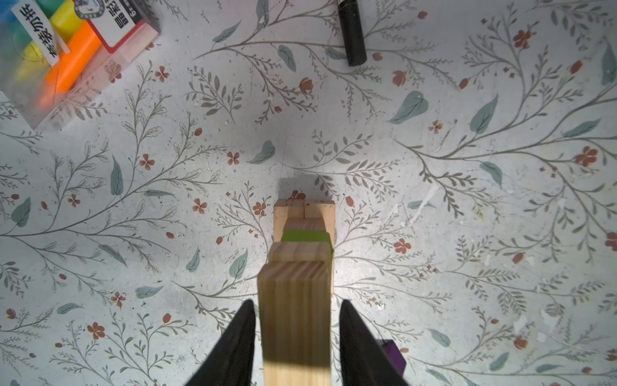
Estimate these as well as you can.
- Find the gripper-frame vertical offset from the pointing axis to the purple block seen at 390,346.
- Down 135 mm.
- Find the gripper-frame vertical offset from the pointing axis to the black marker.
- Up 115 mm.
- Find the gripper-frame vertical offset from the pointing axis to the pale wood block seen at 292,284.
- Up 19 mm.
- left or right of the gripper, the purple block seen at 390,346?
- Right.
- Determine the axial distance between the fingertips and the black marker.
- 138 mm.
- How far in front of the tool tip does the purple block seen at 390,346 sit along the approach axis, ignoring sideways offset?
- 60 mm.
